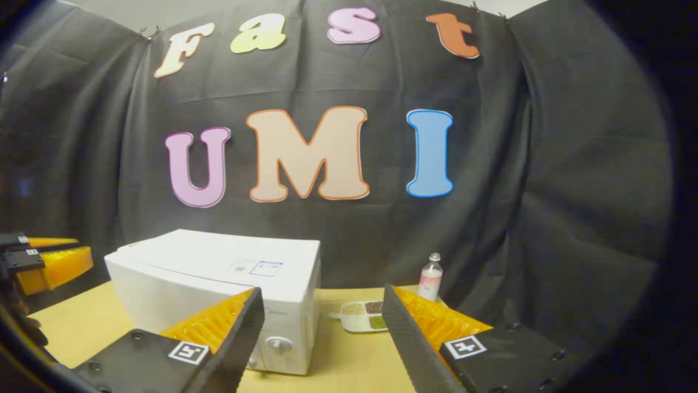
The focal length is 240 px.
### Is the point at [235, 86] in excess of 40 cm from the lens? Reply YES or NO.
YES

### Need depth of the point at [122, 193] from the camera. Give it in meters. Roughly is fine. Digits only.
0.63

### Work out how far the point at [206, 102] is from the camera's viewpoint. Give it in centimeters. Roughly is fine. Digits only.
62

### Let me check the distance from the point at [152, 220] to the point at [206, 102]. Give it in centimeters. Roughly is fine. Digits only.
56

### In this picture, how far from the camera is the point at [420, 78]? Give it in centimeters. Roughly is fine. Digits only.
64

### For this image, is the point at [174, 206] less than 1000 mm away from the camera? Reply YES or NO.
YES

